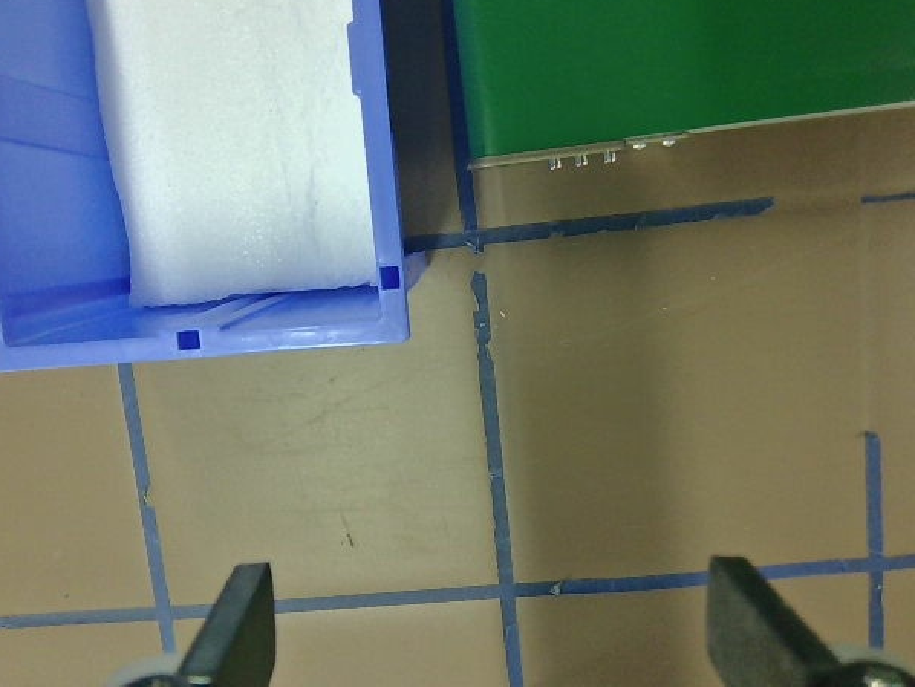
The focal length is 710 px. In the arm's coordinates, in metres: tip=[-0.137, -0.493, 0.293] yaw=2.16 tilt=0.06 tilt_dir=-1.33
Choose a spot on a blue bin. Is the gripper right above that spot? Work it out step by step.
Blue bin: pixel (39, 201)
Going straight down, the gripper lands at: (478, 367)
Error right in the picture ≈ -0.223 m
Error up in the picture ≈ 0.106 m
Picture right, in the arm's axes = (cos(yaw), sin(yaw)) = (cos(2.16), sin(2.16)) = (-0.556, 0.831)
Picture up, in the arm's axes = (-sin(yaw), cos(yaw)) = (-0.831, -0.556)
Move = error right × picture right + error up × picture up = -0.223 × (-0.556, 0.831) + 0.106 × (-0.831, -0.556) = (0.036, -0.244) m
Target = tip + move = (-0.137, -0.493) + (0.036, -0.244) = (-0.101, -0.737) m
Length of the move = √(0.036² + (-0.244)²) = 0.247 m
Lined up (within 0.02 m)? 0.247 ≥ 0.02, so no
